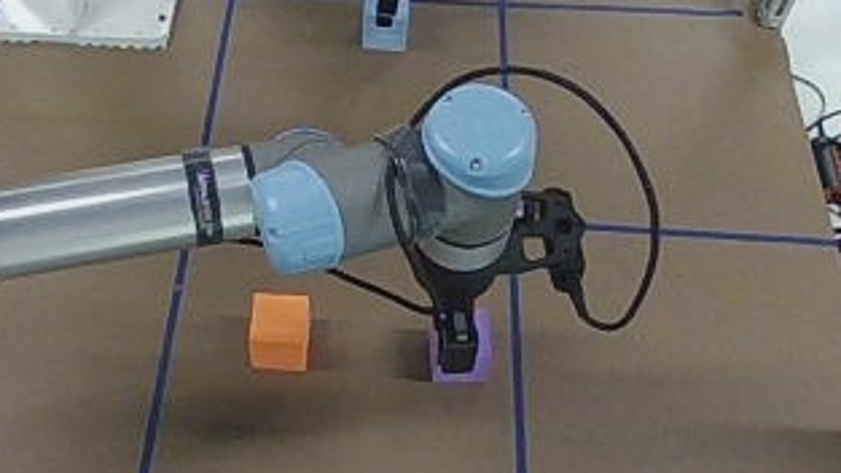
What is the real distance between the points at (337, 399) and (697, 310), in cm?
43.8
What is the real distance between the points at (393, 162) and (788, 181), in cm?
81.7
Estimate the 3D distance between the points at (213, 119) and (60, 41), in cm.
26.2
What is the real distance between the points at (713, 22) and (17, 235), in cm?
110.1
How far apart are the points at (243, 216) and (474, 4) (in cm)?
82.2
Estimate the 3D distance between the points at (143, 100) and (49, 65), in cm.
15.3
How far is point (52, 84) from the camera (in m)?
1.365
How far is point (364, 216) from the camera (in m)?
0.654
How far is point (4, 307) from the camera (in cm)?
116.4
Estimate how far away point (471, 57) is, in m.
1.397
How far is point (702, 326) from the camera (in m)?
1.150
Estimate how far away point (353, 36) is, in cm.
141.0
